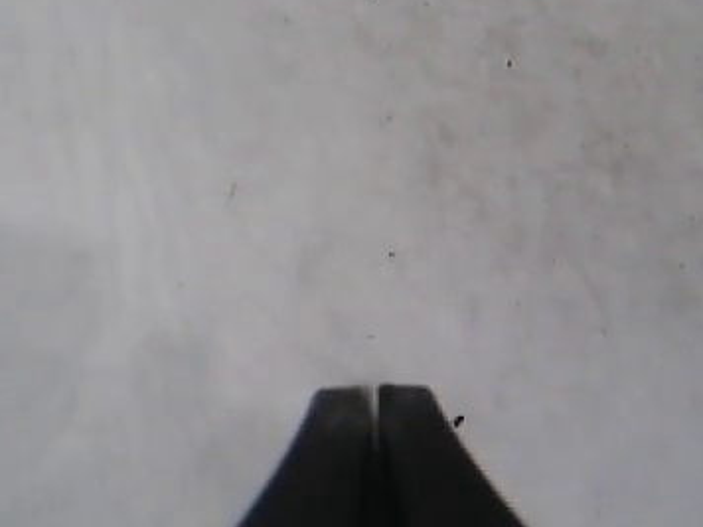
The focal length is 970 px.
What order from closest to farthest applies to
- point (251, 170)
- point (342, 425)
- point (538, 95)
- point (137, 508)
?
point (342, 425), point (137, 508), point (251, 170), point (538, 95)

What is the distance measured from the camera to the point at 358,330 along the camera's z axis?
0.269m

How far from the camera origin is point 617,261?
0.318 meters

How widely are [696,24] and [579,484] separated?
0.212 metres

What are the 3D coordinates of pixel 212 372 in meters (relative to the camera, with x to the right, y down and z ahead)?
(-0.035, 0.027, 0.247)

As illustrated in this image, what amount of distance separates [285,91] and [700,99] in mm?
175

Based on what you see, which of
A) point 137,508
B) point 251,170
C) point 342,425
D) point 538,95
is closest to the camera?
point 342,425

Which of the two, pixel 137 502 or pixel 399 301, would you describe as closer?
pixel 137 502

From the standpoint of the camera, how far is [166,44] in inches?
11.15

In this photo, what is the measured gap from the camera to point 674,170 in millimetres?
349

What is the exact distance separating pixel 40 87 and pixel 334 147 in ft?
0.280

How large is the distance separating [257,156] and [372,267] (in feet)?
0.150

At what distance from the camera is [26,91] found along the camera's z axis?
259 millimetres

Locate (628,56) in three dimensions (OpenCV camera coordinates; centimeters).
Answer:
(10.6, -7.9, 36.7)

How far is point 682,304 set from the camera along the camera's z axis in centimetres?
32.2

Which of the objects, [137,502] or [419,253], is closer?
[137,502]

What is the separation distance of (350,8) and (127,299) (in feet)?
0.431

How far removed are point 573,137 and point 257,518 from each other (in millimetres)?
271

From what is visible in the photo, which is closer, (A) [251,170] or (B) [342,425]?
(B) [342,425]

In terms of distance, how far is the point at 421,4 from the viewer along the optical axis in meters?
0.334

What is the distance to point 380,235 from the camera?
0.285 m

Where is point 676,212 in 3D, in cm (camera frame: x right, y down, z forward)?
(11.3, -1.8, 34.0)

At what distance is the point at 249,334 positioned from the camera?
0.836 feet
